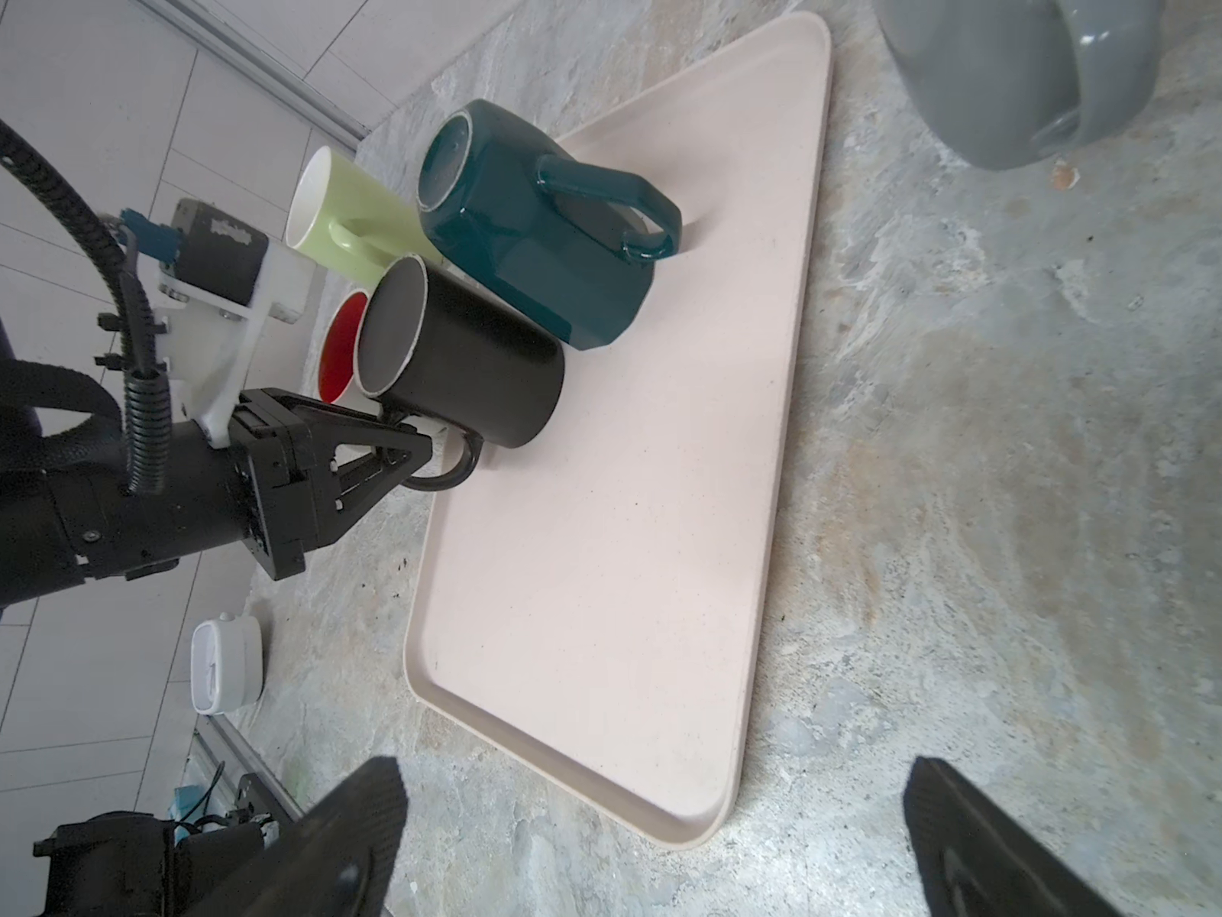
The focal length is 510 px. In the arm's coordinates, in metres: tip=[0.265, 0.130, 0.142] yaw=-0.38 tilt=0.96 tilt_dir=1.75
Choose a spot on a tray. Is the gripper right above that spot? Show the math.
Tray: pixel (618, 597)
Spot straight below the gripper: (867, 718)
Offset right in the image ≈ -0.125 m
Offset up in the image ≈ 0.050 m
Image right, in the arm's axes = (cos(yaw), sin(yaw)) = (cos(-0.38), sin(-0.38)) = (0.929, -0.371)
Image up, in the arm's axes = (-sin(yaw), cos(yaw)) = (0.371, 0.929)
Move = offset right * image right + offset up * image up = -0.125 * (0.929, -0.371) + 0.050 * (0.371, 0.929) = (-0.098, 0.093) m
New position = tip + move = (0.265, 0.130) + (-0.098, 0.093) = (0.167, 0.223) m
Length of the move = sqrt((-0.098)^2 + 0.093^2) = 0.135 m
Lined up (within 0.02 m)? 0.135 >= 0.02, so no
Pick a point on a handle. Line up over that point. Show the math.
Handle: pixel (470, 463)
Spot straight below the gripper: (867, 718)
Offset right in the image ≈ -0.232 m
Offset up in the image ≈ 0.137 m
Image right, in the arm's axes = (cos(yaw), sin(yaw)) = (cos(-0.38), sin(-0.38)) = (0.929, -0.371)
Image up, in the arm's axes = (-sin(yaw), cos(yaw)) = (0.371, 0.929)
Move = offset right * image right + offset up * image up = -0.232 * (0.929, -0.371) + 0.137 * (0.371, 0.929) = (-0.165, 0.213) m
New position = tip + move = (0.265, 0.130) + (-0.165, 0.213) = (0.100, 0.343) m
Length of the move = sqrt((-0.165)^2 + 0.213^2) = 0.269 m
Already lined up (within 0.02 m)? 0.269 >= 0.02, so no
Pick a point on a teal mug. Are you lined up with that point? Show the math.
Teal mug: pixel (531, 245)
Spot straight below the gripper: (867, 718)
Offset right in the image ≈ -0.115 m
Offset up in the image ≈ 0.205 m
Image right, in the arm's axes = (cos(yaw), sin(yaw)) = (cos(-0.38), sin(-0.38)) = (0.929, -0.371)
Image up, in the arm's axes = (-sin(yaw), cos(yaw)) = (0.371, 0.929)
Move = offset right * image right + offset up * image up = -0.115 * (0.929, -0.371) + 0.205 * (0.371, 0.929) = (-0.031, 0.233) m
New position = tip + move = (0.265, 0.130) + (-0.031, 0.233) = (0.234, 0.363) m
Length of the move = sqrt((-0.031)^2 + 0.233^2) = 0.235 m
Lined up (within 0.02 m)? 0.235 >= 0.02, so no
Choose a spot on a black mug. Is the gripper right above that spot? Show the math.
Black mug: pixel (467, 366)
Spot straight below the gripper: (867, 718)
Offset right in the image ≈ -0.182 m
Offset up in the image ≈ 0.169 m
Image right, in the arm's axes = (cos(yaw), sin(yaw)) = (cos(-0.38), sin(-0.38)) = (0.929, -0.371)
Image up, in the arm's axes = (-sin(yaw), cos(yaw)) = (0.371, 0.929)
Move = offset right * image right + offset up * image up = -0.182 * (0.929, -0.371) + 0.169 * (0.371, 0.929) = (-0.106, 0.225) m
New position = tip + move = (0.265, 0.130) + (-0.106, 0.225) = (0.159, 0.355) m
Length of the move = sqrt((-0.106)^2 + 0.225^2) = 0.249 m
Lined up (within 0.02 m)? 0.249 >= 0.02, so no
